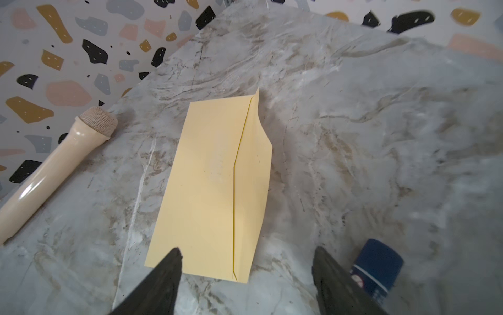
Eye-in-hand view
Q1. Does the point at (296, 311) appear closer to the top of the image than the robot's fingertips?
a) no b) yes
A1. a

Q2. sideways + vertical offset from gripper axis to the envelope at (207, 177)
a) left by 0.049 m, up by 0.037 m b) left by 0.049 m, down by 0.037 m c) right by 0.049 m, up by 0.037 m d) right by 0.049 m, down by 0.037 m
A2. b

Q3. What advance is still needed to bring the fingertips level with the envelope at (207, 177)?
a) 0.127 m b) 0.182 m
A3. a

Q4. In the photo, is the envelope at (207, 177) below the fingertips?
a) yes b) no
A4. b

